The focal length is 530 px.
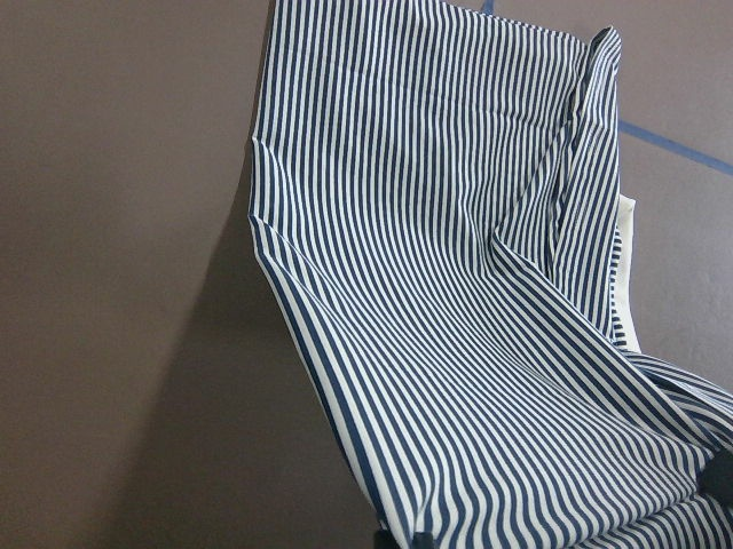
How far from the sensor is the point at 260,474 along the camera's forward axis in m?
0.34

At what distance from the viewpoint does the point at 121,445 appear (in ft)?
1.05

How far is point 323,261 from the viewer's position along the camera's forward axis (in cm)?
35.6

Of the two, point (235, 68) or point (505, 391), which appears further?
point (235, 68)

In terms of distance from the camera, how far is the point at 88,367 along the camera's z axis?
31.9 cm

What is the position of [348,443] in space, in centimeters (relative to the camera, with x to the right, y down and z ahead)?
(-0.7, 6.2, 19.9)

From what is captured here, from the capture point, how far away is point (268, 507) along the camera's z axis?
34.5 centimetres

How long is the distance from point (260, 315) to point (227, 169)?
9.9cm

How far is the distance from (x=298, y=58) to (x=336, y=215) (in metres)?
0.11

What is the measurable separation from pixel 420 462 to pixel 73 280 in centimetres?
23.7

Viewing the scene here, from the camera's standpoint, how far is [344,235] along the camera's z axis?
0.36 meters

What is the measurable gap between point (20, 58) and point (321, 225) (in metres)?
0.21

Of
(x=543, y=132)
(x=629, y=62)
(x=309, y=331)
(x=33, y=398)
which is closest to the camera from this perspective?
(x=309, y=331)

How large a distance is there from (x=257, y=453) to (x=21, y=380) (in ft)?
0.48

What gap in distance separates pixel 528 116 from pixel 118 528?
15.96 inches

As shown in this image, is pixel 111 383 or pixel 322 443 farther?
pixel 322 443

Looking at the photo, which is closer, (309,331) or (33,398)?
(309,331)

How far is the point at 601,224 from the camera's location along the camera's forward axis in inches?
16.76

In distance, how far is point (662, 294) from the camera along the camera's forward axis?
46.0 cm

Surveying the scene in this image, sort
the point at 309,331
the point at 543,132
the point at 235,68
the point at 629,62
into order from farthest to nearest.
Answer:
the point at 629,62 > the point at 543,132 > the point at 235,68 > the point at 309,331

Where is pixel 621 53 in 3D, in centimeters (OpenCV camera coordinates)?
(22.4, -19.9, 46.9)

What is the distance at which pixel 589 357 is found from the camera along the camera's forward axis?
35.1 centimetres

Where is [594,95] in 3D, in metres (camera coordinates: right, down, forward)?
(0.186, -0.149, 0.434)
